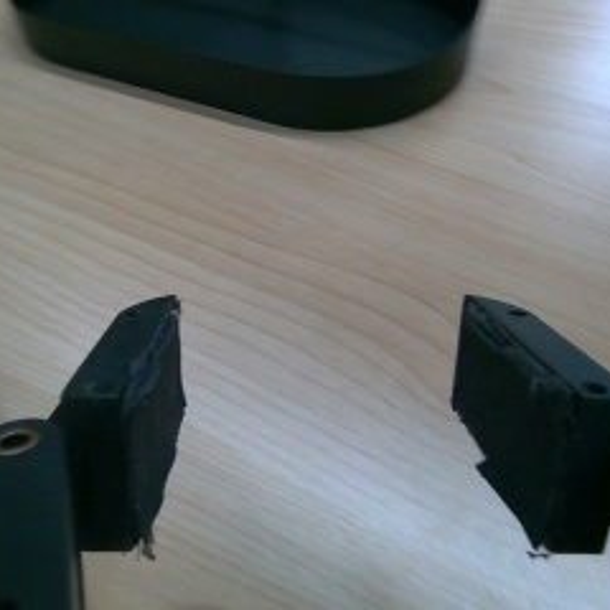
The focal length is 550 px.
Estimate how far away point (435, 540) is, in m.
0.159
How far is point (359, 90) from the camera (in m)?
0.254
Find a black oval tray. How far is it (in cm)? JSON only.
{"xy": [255, 44], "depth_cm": 32.5}
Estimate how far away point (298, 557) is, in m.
0.158
